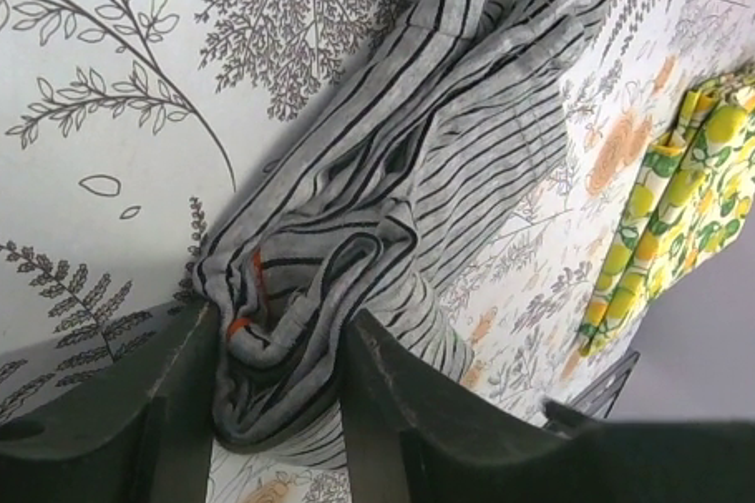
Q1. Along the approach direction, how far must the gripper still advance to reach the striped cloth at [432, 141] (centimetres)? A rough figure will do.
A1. About 3 centimetres.

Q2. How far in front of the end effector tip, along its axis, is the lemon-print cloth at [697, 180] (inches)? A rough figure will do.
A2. About 8 inches.

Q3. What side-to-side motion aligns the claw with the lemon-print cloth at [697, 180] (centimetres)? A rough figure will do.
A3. 26 centimetres to the right.

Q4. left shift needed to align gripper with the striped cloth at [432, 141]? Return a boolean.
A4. False

